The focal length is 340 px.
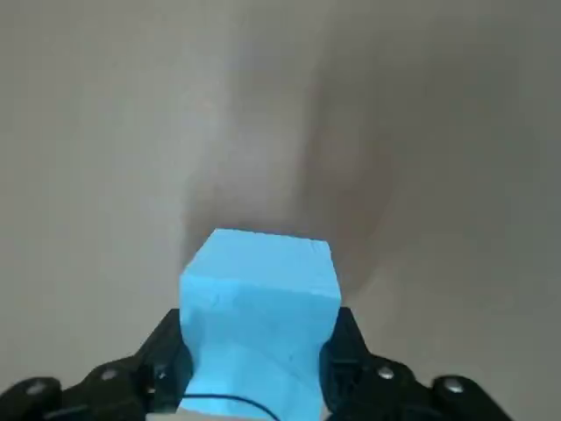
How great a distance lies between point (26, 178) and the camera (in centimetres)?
17.5

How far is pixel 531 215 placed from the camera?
0.173 m

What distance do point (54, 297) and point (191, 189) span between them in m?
0.105

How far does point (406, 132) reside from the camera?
163 mm

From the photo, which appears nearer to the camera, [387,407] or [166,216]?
[387,407]

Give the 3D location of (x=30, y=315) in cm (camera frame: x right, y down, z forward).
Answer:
(-14.8, 5.9, 19.7)

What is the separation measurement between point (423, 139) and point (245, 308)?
0.116 m

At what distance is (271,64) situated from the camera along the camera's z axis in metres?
0.157

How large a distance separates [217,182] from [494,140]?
5.42 inches

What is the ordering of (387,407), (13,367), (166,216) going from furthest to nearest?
(13,367), (166,216), (387,407)

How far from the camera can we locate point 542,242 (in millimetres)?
176

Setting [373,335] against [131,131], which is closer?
[131,131]

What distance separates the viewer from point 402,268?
18.3 centimetres

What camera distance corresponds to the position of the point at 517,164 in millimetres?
166

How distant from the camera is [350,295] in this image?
18.8cm

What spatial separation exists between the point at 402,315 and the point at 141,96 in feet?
0.587

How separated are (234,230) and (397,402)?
0.115 m

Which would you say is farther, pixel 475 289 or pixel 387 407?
pixel 475 289

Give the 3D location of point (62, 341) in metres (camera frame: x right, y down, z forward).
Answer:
(-0.132, 0.076, 0.201)

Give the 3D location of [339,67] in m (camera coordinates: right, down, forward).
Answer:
(0.026, -0.068, 0.156)

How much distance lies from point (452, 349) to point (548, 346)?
0.177 feet

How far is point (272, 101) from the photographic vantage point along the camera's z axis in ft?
0.529

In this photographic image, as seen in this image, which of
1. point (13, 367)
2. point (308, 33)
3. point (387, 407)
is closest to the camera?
point (387, 407)
